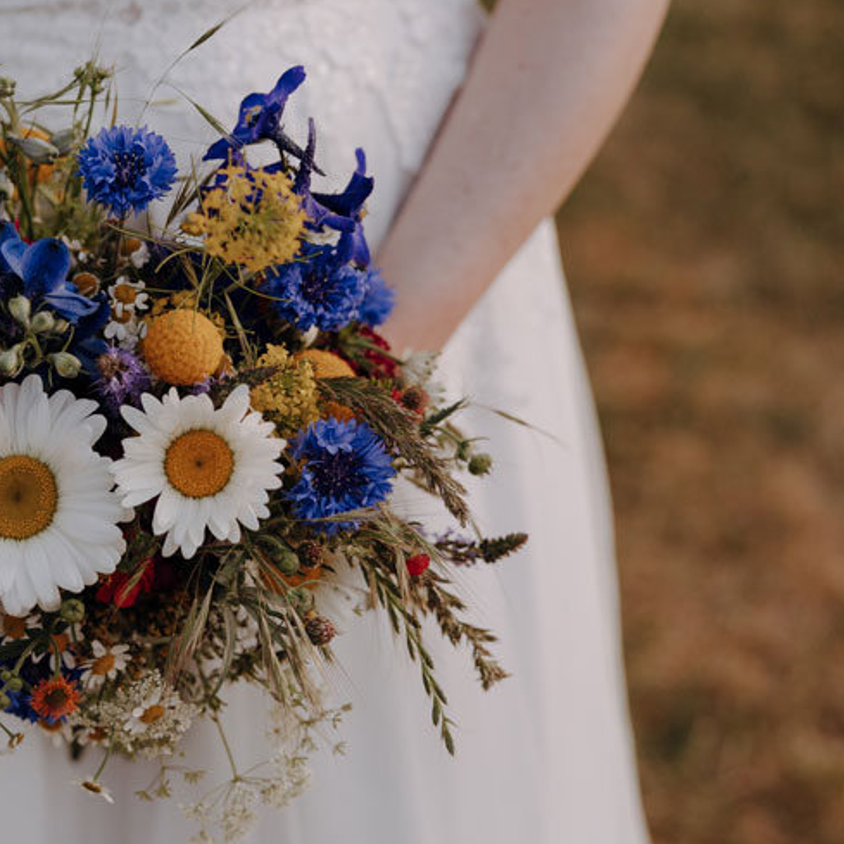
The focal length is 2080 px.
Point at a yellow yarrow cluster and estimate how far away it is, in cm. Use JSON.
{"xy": [251, 220], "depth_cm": 81.8}
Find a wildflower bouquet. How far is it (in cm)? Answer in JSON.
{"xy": [113, 422], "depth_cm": 84.5}
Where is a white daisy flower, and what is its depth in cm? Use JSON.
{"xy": [12, 497], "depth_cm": 82.5}
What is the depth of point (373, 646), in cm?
105.4
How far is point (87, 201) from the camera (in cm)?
85.1
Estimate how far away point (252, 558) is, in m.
0.831
